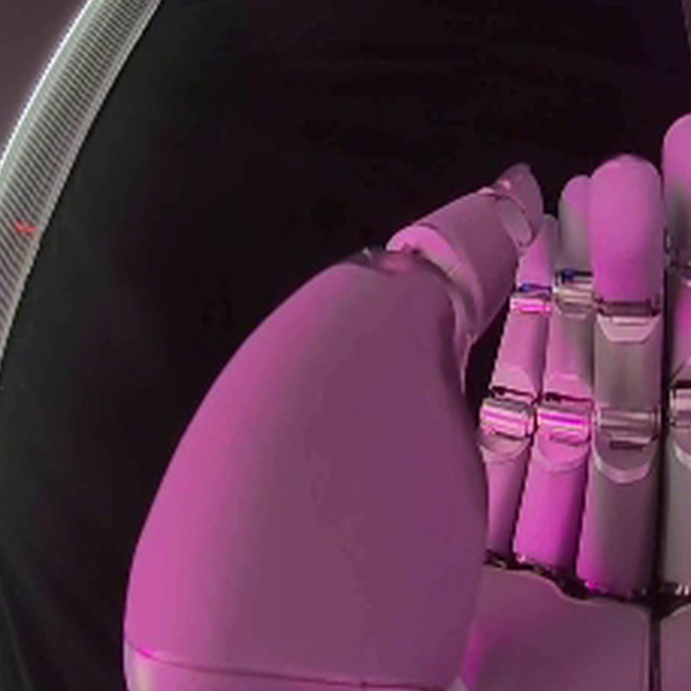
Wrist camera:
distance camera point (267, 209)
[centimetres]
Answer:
87 cm
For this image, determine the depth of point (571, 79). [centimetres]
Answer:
68 cm
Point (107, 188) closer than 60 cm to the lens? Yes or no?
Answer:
no
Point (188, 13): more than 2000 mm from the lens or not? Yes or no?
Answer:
no
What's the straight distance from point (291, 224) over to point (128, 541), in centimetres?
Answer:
69 cm
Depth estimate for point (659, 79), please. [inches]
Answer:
24 in
